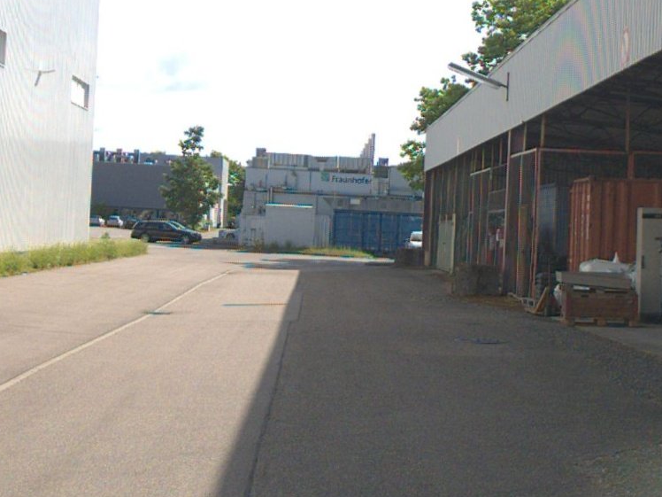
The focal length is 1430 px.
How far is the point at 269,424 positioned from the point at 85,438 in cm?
157

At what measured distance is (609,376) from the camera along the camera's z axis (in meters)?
15.7

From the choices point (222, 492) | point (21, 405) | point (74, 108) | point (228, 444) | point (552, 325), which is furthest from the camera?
point (74, 108)

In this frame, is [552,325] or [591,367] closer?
[591,367]

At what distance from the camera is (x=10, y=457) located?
31.1ft

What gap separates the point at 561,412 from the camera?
12.3 meters

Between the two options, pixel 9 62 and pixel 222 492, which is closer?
pixel 222 492

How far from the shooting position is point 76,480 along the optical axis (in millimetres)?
8659

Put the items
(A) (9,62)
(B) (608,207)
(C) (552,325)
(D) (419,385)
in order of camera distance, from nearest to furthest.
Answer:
(D) (419,385) < (C) (552,325) < (B) (608,207) < (A) (9,62)

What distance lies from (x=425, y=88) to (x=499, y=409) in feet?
198

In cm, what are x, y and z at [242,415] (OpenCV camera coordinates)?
(-72, 130, 1166)

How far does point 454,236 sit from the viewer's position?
51.0 meters

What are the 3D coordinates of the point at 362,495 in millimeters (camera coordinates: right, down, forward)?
(181, 1358, 8283)

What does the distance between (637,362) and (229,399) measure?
6499mm

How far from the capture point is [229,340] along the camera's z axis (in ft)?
62.4

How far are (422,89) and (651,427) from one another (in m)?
60.9

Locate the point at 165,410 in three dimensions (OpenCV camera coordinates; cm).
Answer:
(-138, 129, 1192)

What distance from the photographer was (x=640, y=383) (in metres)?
15.0

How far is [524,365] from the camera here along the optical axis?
16.6 meters

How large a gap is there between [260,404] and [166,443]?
7.41ft

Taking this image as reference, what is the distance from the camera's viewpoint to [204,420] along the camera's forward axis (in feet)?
37.4

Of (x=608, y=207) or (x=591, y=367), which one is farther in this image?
(x=608, y=207)

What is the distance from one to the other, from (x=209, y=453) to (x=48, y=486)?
1.57 meters
